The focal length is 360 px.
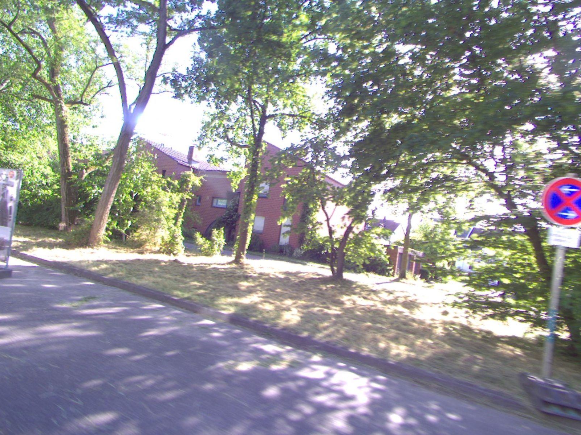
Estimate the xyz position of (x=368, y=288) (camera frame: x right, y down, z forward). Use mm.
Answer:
(2749, 2416, 12570)

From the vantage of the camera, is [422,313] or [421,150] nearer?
[421,150]

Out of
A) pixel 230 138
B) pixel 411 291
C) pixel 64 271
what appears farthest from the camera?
pixel 230 138

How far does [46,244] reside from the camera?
1146cm

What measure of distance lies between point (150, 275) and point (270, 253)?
15.6 m

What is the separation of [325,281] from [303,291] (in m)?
2.80

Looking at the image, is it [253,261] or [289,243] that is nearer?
[253,261]

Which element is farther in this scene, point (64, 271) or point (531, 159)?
point (64, 271)

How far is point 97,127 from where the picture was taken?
21.8 metres

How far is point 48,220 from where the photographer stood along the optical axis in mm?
18056

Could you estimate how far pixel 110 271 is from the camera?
849 centimetres

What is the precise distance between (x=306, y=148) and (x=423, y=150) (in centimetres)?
807

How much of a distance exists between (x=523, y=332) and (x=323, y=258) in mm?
15163

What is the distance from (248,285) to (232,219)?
59.1 ft

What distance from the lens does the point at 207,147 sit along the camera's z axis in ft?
60.9

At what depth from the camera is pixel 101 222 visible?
1145 cm

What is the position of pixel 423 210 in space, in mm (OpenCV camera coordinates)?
(4200, -224, 11272)

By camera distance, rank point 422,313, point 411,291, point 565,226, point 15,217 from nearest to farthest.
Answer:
point 565,226 → point 15,217 → point 422,313 → point 411,291

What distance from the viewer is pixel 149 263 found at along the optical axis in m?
10.5

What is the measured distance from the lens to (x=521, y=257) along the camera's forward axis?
8655mm

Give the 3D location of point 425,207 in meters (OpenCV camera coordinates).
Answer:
(3.53, -0.26, 9.33)

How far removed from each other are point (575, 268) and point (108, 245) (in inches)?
575

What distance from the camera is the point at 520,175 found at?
6651 mm
